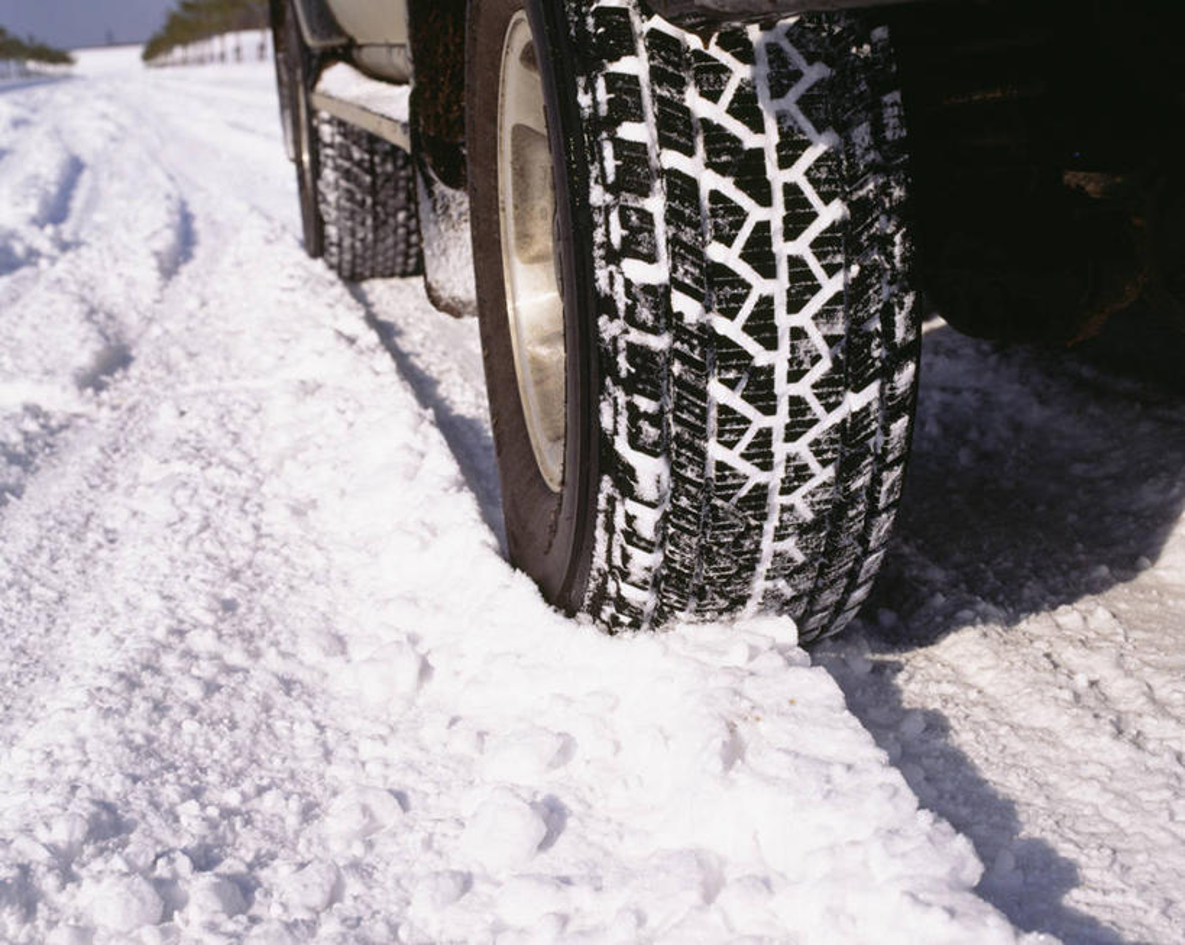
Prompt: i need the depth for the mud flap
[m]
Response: Approximately 1.72 metres.

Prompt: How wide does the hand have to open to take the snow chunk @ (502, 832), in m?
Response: It's about 0.06 metres across.

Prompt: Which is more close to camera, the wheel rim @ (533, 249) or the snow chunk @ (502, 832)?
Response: The closer one is the snow chunk.

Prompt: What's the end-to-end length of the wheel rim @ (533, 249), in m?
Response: Somewhere around 0.43 metres.

